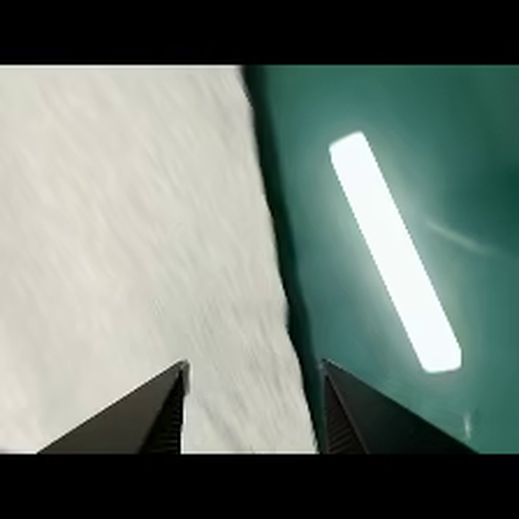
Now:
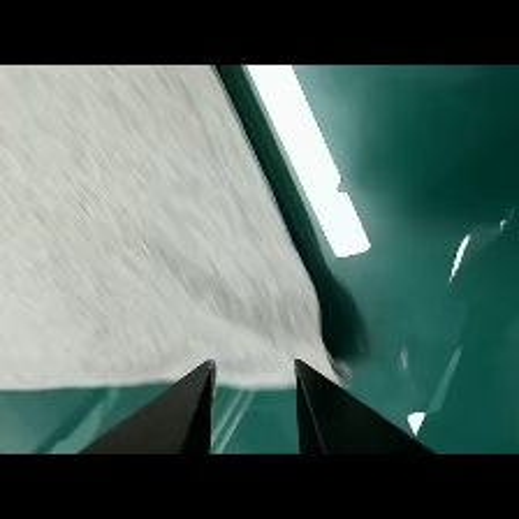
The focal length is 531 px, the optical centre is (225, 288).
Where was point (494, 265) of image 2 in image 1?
out of view
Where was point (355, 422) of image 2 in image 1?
on the gripper
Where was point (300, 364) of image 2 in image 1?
on the gripper
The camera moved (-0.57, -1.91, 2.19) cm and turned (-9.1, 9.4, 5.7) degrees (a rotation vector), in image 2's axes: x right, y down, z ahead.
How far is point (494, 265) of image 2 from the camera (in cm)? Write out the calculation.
Match in image 1: out of view, so can't triangulate
Depth by eye ≈ 22.1 cm
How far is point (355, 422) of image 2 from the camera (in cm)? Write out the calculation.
Match in image 1: it moves with the camera, so can't triangulate
Depth by eye ≈ 14.0 cm
